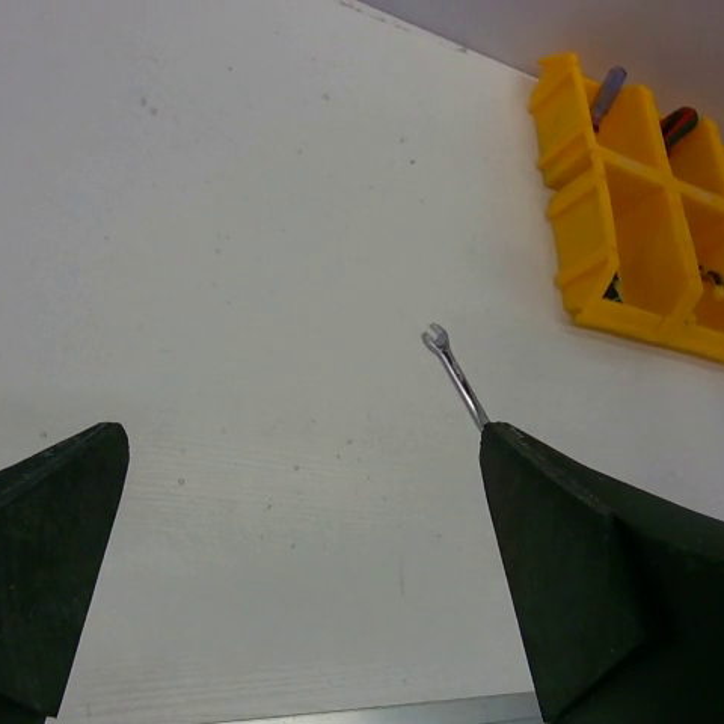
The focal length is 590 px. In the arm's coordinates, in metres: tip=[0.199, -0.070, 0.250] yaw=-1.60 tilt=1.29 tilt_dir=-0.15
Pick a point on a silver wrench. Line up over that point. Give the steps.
Silver wrench: pixel (454, 371)
Going straight down, the gripper lands at: (152, 535)
Error right in the image ≈ 0.248 m
Error up in the image ≈ 0.152 m
Image right, in the arm's axes = (cos(yaw), sin(yaw)) = (cos(-1.60), sin(-1.60)) = (-0.029, -1.000)
Image up, in the arm's axes = (-sin(yaw), cos(yaw)) = (1.000, -0.029)
Move = error right × image right + error up × image up = 0.248 × (-0.029, -1.000) + 0.152 × (1.000, -0.029) = (0.145, -0.252) m
Goal = tip + move = (0.199, -0.070) + (0.145, -0.252) = (0.344, -0.322) m
Length of the move = √(0.145² + (-0.252)²) = 0.291 m
Lined up to begin with (within 0.02 m)? 0.291 ≥ 0.02, so no
